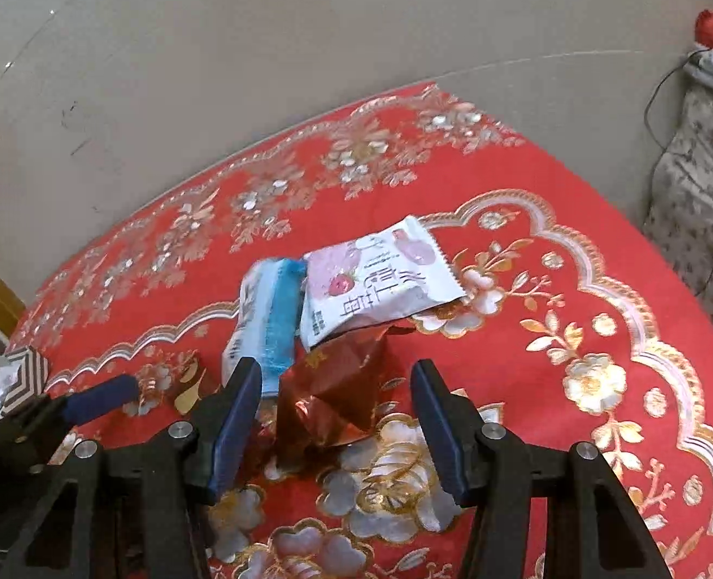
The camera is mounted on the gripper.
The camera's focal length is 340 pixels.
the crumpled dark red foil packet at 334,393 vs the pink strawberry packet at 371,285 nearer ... the crumpled dark red foil packet
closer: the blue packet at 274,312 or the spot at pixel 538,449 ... the spot at pixel 538,449
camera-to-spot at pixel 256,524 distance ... 11.3 cm
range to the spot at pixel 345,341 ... 12.2 cm
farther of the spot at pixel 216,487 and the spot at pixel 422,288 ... the spot at pixel 422,288
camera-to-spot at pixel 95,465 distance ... 5.3 cm
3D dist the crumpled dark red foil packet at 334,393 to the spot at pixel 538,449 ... 7.0 cm
